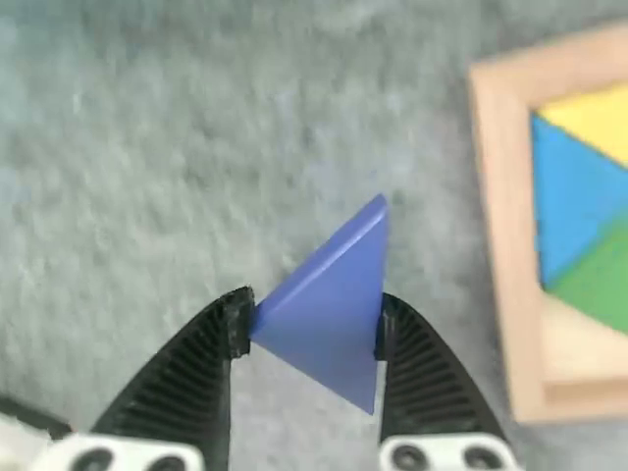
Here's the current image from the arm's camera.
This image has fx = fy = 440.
1. Where along the depth axis is pixel x=474, y=59, counting from the camera (centimeters)? Leave out the unit.
10.0
2. Tell me the distance from the camera to the blue triangle at x=328, y=303. (in centimeters) Leave out the unit.
11.6
3. Need to know the nearer one: pixel x=492, y=368 or pixel x=101, y=85.
pixel x=101, y=85
4. Pixel x=255, y=182 closer than pixel x=51, y=257? Return a boolean.
True
5. Report the depth value at pixel x=297, y=348. (in centimeters) Leave out the unit.
12.3
6. How far does pixel x=141, y=230 lie from the point of view of this shot (centimeters)? Leave out the unit.
13.7
7. Estimate, in the real 3D scene, the distance from the blue triangle at x=328, y=303 to pixel x=51, y=257. (in centimeters) Leave out the unit.
9.7
8. Please give distance of pixel x=255, y=182 from pixel x=297, y=348. (in centimeters) Leave out the unit.
4.8
